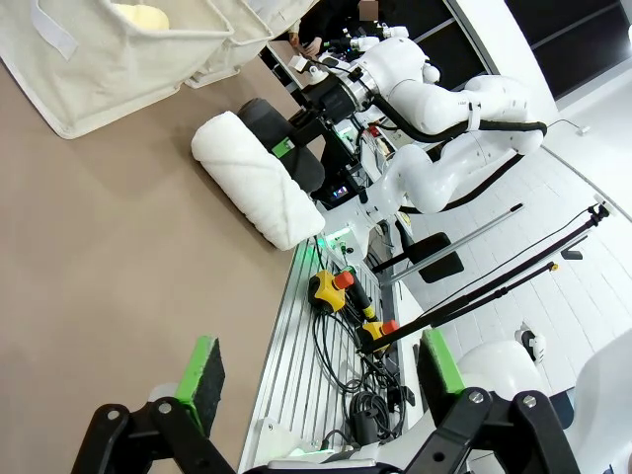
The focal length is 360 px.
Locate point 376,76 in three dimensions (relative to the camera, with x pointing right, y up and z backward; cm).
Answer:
(11.3, 30.8, -61.1)

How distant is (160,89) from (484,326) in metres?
2.410

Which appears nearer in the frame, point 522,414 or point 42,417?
point 522,414

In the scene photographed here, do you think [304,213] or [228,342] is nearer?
[228,342]

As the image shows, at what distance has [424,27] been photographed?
11.400ft

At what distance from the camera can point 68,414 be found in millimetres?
182

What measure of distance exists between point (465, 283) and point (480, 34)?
9.042 feet

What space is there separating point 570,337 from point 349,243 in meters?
1.641

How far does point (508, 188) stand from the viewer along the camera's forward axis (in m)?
3.100

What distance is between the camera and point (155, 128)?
0.423m

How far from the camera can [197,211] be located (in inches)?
16.44

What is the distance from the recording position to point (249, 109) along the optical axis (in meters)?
0.589

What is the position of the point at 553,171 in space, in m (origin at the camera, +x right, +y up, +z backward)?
(2.220, 0.665, -2.786)

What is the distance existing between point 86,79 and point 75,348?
233mm

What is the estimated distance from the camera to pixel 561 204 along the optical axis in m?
2.432

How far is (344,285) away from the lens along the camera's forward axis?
0.831 metres

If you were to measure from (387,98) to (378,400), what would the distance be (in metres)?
0.675

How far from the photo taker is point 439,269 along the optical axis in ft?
8.524

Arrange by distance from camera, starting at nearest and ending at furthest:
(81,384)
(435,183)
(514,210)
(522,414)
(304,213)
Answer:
(522,414) → (81,384) → (304,213) → (435,183) → (514,210)

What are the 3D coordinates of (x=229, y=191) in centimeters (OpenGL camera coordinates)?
(-11.5, 6.9, -46.7)

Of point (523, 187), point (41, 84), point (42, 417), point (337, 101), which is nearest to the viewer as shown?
point (42, 417)

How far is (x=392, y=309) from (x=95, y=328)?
3.610 ft
